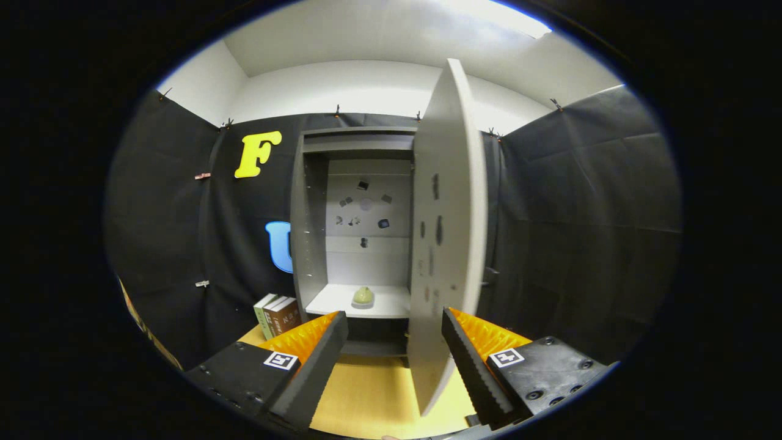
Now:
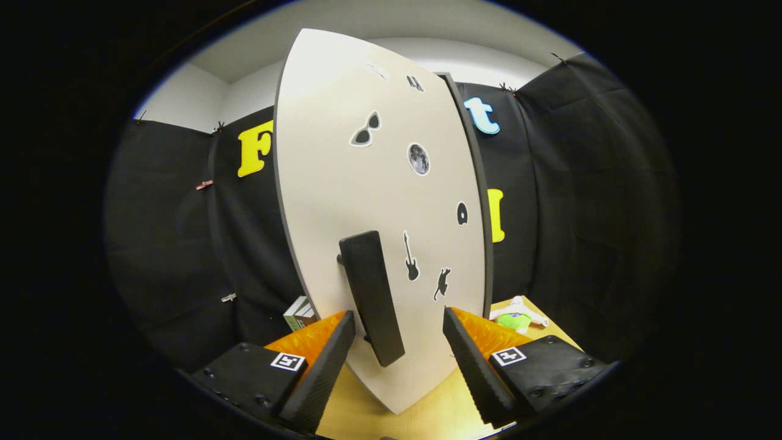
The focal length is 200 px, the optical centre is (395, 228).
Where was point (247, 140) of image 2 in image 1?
[249, 145]
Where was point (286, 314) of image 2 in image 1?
[256, 306]
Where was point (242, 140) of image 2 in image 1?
[245, 143]
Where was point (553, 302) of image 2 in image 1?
hidden
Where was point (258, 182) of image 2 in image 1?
[251, 186]
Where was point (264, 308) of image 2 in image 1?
[232, 298]
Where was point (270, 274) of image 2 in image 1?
[244, 270]
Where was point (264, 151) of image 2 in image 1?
[262, 160]
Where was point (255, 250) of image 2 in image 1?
[236, 246]
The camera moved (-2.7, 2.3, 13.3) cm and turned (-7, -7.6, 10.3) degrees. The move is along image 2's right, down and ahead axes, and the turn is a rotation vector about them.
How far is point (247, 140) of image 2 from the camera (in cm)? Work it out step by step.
Same point in image 1: (249, 145)
Lens distortion: too large to triangulate
Depth ≈ 71.2 cm
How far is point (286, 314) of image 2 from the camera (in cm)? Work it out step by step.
Same point in image 1: (256, 306)
Lens distortion: too large to triangulate
Depth ≈ 50.6 cm
